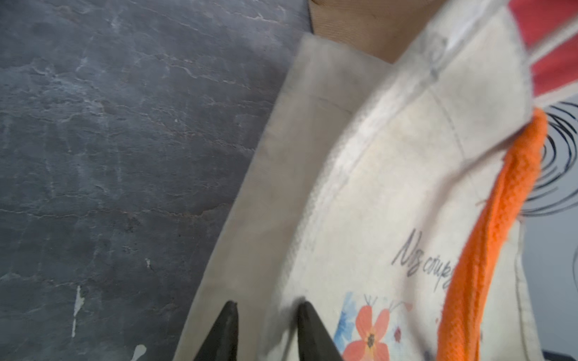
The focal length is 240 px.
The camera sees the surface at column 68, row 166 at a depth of 138 millimetres.
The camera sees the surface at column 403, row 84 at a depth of 67 millimetres.
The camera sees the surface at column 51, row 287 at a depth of 125 millimetres.
